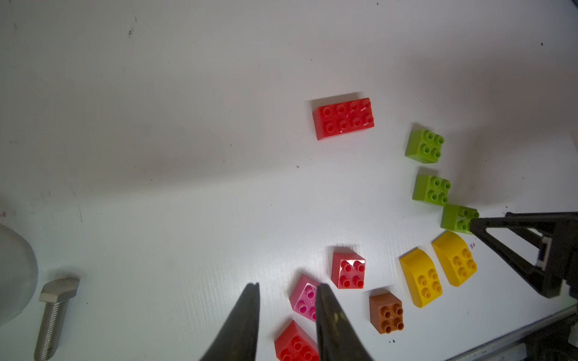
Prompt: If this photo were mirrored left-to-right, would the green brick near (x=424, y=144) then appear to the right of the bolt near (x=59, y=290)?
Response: No

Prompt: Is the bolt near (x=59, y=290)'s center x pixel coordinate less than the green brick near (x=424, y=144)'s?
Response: Yes

